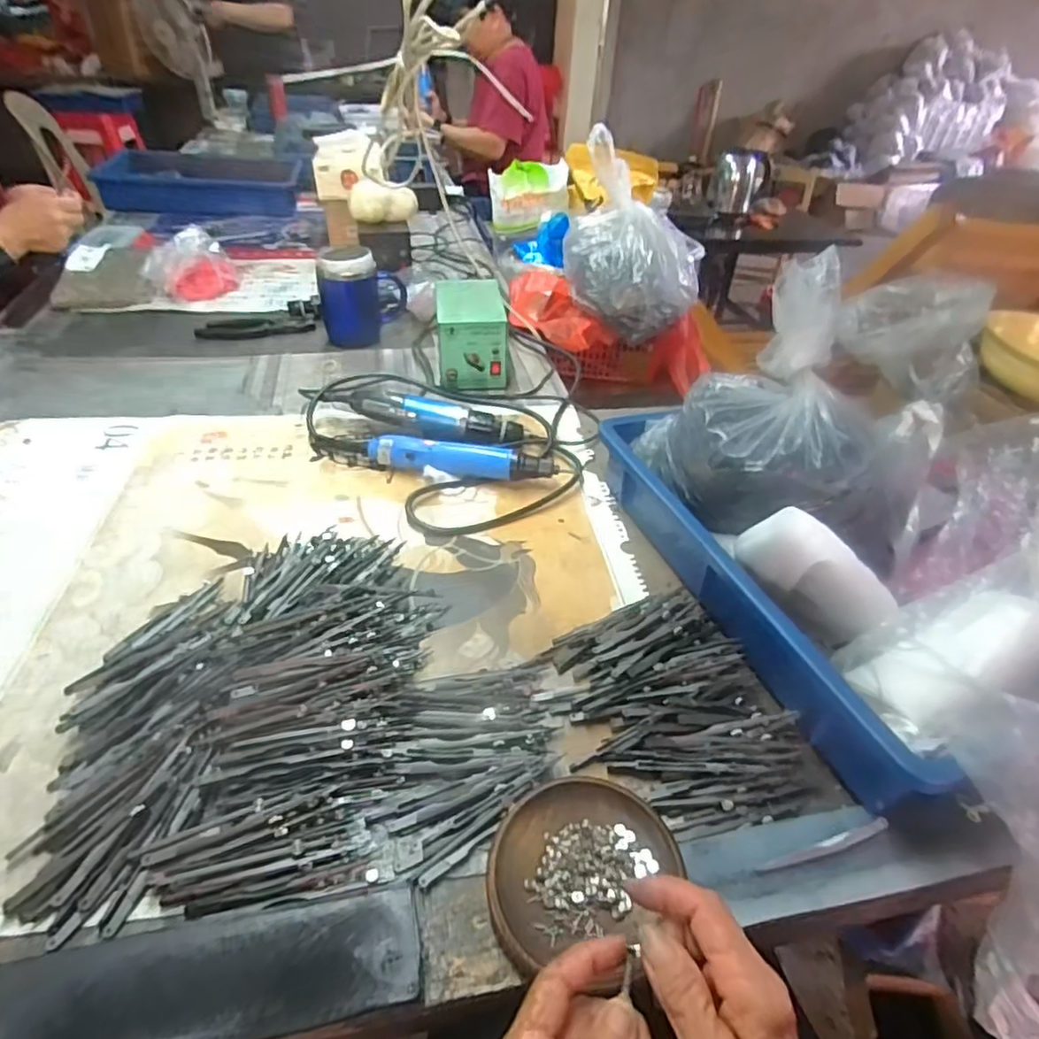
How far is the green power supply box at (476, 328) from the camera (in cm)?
86.2
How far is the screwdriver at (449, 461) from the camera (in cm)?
68.3
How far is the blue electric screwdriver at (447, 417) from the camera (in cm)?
74.7
